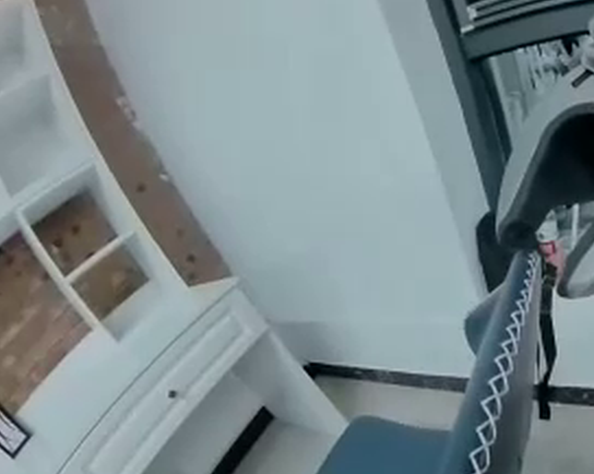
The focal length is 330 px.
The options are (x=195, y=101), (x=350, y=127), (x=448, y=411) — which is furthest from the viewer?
(x=195, y=101)

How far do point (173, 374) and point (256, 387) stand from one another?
70.3 centimetres

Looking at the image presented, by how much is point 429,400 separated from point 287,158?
935mm

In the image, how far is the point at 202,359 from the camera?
794mm

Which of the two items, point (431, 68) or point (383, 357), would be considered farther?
point (383, 357)

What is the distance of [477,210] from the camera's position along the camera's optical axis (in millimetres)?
804

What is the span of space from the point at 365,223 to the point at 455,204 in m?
0.260

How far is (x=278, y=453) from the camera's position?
4.147 feet

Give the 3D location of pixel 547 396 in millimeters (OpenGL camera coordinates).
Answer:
(700, -439, -680)

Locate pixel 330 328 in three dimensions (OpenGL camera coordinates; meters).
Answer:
(0.121, -0.357, -1.302)

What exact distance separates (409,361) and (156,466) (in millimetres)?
1086

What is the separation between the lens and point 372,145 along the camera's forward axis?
0.787m

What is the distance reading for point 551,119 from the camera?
5.92 inches

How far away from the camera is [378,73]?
696mm

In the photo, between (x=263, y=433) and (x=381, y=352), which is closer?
(x=381, y=352)

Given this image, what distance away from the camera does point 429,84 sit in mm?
714

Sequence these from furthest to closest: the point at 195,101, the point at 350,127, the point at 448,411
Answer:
1. the point at 195,101
2. the point at 448,411
3. the point at 350,127

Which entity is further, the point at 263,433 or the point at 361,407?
the point at 263,433

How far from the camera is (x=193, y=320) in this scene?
0.804 m

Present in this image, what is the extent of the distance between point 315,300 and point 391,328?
32.7 cm

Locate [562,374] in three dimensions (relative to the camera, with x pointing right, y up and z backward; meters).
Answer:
(0.710, -0.351, -0.644)

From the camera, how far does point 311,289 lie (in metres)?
1.251

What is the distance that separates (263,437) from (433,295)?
107.9 centimetres
